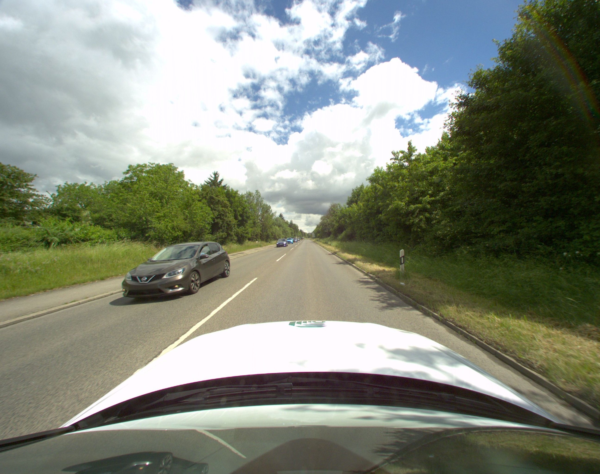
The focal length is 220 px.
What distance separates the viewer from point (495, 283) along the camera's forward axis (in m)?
5.06

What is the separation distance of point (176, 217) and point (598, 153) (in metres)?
24.5

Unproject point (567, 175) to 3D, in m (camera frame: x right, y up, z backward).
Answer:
(6.71, 1.51, -5.71)

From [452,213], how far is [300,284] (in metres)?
8.23

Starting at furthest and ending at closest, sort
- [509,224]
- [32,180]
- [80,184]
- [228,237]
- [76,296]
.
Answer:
[80,184] → [228,237] → [32,180] → [509,224] → [76,296]

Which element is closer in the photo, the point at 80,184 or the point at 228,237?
the point at 228,237

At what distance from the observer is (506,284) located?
16.2 feet

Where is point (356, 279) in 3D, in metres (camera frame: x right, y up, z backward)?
(1.82, -1.51, -7.78)

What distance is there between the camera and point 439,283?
286 inches

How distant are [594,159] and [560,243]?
208cm

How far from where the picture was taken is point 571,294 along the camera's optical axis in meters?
4.34

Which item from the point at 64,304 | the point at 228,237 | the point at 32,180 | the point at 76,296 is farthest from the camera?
the point at 228,237

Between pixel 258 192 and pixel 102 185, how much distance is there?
3107cm

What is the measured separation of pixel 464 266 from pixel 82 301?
1108 cm

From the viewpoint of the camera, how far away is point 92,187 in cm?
4298

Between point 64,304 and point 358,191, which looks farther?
point 358,191

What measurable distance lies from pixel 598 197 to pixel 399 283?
4.81m

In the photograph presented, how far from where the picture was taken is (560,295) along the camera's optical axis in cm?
444

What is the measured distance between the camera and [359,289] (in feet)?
21.2

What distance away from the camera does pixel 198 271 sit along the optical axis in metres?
6.93

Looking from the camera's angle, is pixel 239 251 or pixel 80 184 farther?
pixel 80 184

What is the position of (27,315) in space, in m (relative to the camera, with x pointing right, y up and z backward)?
(-6.24, -1.78, -5.07)

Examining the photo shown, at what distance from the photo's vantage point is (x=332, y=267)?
10.9 m
